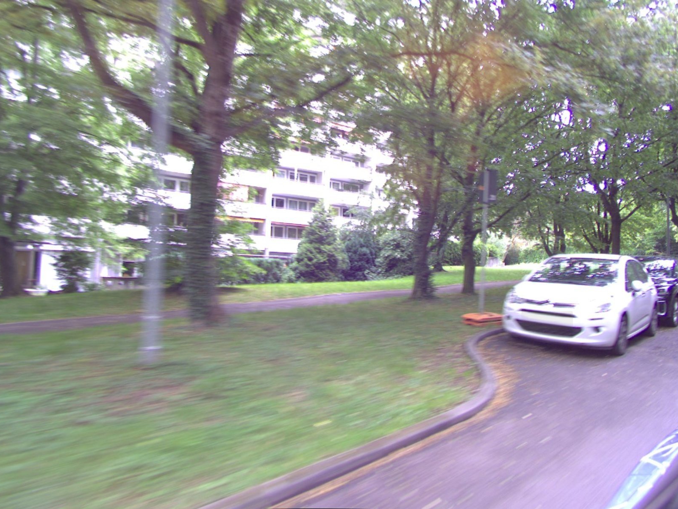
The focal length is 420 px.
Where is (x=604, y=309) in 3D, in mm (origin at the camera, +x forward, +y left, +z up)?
(6278, -3818, -765)

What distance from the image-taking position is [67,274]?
783 inches

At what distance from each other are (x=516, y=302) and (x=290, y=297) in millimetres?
9043

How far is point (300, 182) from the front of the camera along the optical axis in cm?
3922

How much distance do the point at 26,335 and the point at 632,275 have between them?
10.6m

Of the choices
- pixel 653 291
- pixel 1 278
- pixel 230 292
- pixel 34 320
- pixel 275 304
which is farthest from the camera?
pixel 1 278

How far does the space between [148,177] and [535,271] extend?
16.9m

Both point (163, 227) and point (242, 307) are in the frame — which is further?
point (242, 307)

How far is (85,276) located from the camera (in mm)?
26304

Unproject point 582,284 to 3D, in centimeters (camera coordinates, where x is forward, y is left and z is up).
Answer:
(687, -384, -46)

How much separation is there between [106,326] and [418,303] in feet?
25.2

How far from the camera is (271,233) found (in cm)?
3969

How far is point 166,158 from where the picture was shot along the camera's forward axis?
513cm

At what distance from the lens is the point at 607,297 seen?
6.43m

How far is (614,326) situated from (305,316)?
18.4 ft

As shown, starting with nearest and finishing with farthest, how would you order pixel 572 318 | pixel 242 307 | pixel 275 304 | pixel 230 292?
pixel 572 318 < pixel 242 307 < pixel 275 304 < pixel 230 292

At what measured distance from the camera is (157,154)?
5052 millimetres

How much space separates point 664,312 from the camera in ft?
30.2

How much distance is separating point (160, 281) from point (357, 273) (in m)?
26.6

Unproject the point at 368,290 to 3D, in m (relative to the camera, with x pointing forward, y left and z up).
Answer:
(17.89, -1.23, -1.45)

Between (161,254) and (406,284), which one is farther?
(406,284)

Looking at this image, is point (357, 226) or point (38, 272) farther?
point (357, 226)

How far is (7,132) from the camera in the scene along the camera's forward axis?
37.1ft
